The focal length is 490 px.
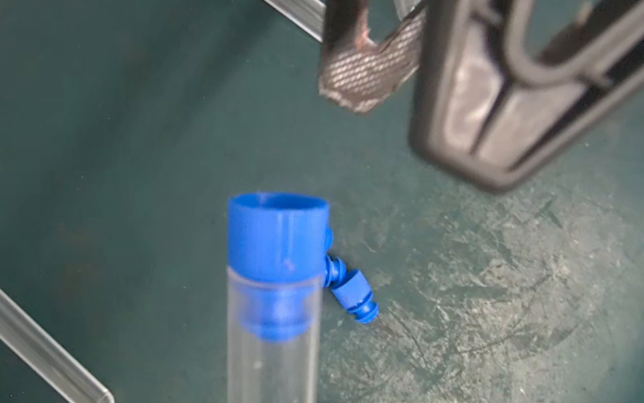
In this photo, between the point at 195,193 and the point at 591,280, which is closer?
the point at 195,193

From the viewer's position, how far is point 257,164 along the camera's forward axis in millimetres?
230

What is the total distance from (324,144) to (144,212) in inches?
3.53

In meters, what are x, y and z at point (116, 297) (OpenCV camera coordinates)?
(-0.095, 0.041, 0.213)

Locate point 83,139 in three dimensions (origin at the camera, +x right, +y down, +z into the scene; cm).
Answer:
(-11.3, -2.7, 22.1)

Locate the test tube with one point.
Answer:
(268, 395)

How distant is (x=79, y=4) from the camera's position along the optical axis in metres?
0.229

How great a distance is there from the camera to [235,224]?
0.078m

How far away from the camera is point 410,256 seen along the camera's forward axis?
0.771ft

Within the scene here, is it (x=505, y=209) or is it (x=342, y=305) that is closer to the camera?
(x=342, y=305)

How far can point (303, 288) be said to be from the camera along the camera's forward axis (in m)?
0.079

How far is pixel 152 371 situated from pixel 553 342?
0.186 metres

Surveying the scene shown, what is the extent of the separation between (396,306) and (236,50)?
0.136 m

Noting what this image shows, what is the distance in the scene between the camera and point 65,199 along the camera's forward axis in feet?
0.708

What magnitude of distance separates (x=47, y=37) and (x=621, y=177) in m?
0.283

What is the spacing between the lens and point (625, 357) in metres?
0.244

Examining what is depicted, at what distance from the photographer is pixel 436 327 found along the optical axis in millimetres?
233
